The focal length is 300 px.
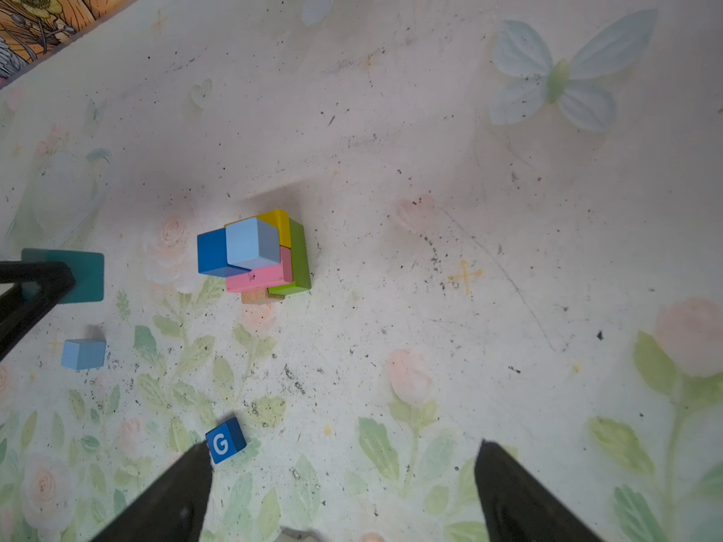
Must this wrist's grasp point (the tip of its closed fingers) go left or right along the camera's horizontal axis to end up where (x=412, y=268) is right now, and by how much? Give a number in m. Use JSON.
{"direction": "right", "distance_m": 0.049}

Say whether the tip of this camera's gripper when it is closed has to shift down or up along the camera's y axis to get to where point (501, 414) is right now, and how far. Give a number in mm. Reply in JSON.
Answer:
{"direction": "down", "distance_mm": 47}

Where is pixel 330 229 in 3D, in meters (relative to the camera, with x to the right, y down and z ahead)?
(-0.031, -0.036, 0.290)

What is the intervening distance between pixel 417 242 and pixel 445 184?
0.05 metres

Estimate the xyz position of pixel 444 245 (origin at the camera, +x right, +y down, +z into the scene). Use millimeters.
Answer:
(68, -18, 258)

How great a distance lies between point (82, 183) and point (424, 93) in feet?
1.54

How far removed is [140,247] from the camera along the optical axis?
1.191ft

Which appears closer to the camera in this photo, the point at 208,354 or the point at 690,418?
the point at 690,418

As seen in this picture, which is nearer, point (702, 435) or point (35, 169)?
point (702, 435)

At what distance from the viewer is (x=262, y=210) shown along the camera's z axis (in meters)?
0.32

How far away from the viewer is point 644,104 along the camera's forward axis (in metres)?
0.23

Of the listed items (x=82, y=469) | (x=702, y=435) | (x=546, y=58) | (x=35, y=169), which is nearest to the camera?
(x=702, y=435)

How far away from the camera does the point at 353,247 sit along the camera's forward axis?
0.28 meters

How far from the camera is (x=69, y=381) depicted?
0.37 metres

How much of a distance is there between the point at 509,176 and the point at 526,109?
0.05 metres

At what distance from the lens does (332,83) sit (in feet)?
1.01

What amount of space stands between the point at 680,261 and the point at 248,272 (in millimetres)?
311

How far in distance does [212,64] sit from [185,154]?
10.4 cm

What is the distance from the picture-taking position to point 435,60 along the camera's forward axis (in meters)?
0.28

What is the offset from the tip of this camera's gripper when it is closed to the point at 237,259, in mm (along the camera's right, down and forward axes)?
(-89, -62, 135)

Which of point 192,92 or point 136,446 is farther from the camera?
point 192,92

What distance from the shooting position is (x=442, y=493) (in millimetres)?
234

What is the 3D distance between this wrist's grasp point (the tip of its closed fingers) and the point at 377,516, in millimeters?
207

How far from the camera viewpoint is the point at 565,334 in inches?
8.90

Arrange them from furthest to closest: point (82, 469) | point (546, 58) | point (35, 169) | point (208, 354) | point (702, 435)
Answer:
point (35, 169)
point (82, 469)
point (208, 354)
point (546, 58)
point (702, 435)

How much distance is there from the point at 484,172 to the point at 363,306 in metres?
0.14

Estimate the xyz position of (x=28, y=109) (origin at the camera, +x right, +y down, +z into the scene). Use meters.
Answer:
(-0.543, -0.247, 0.476)
